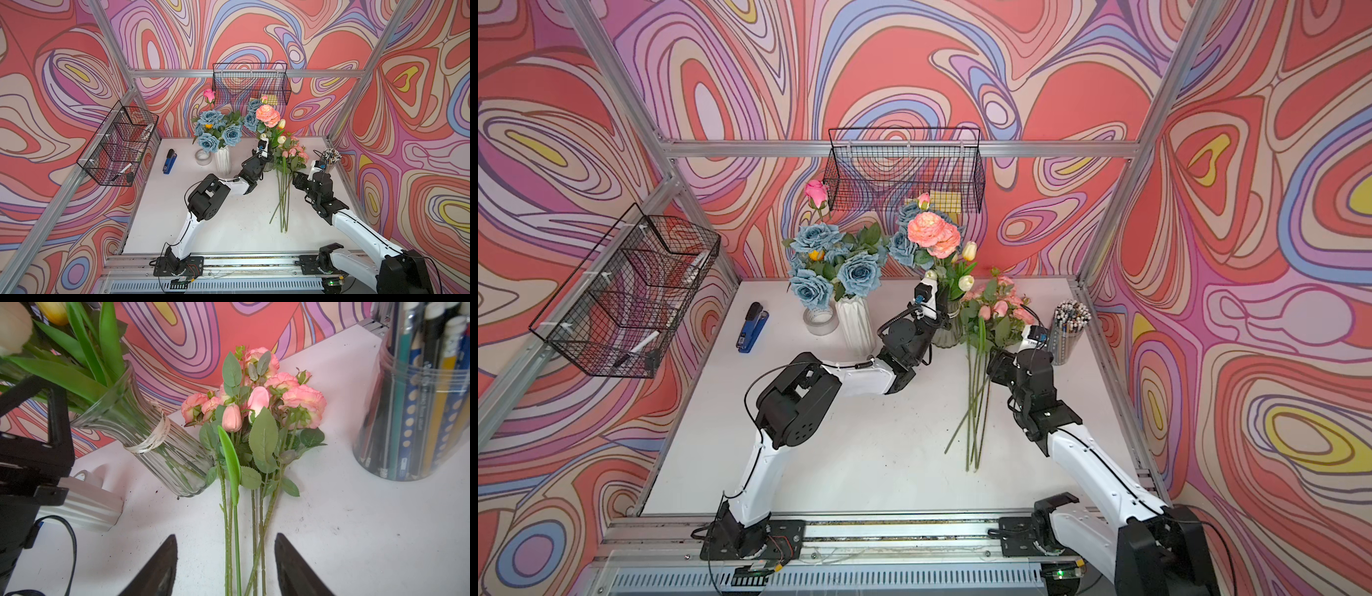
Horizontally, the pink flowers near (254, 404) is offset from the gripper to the right.
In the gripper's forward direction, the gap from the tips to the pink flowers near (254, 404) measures 225 millimeters.
